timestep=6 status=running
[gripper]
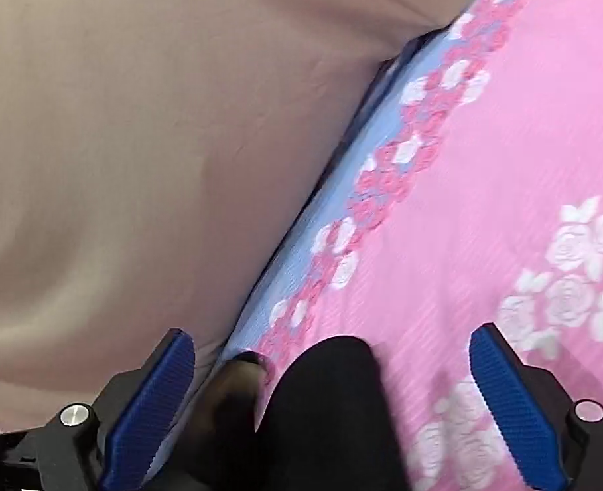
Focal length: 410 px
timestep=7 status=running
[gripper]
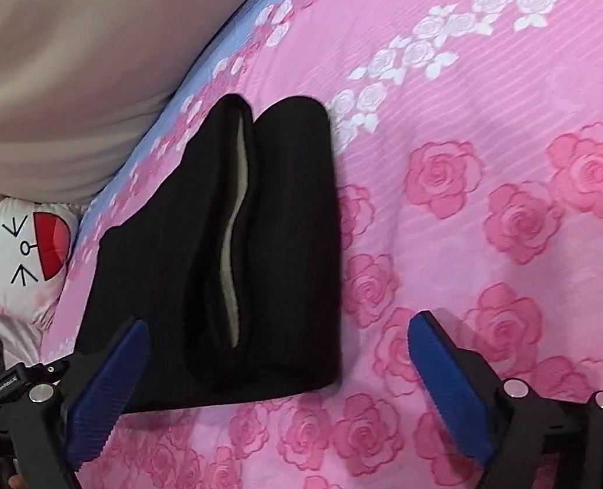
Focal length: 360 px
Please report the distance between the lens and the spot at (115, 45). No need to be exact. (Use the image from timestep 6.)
35 cm
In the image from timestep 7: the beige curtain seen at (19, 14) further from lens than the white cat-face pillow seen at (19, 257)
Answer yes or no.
no
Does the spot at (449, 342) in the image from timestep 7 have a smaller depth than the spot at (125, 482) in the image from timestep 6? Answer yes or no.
no
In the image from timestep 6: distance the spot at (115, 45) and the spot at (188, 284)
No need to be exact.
29 cm
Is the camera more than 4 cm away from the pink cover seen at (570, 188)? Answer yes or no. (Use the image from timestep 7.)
yes
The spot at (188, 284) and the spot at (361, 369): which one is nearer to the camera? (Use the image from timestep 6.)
the spot at (361, 369)
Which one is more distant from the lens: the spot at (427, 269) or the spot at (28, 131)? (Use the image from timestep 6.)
the spot at (28, 131)
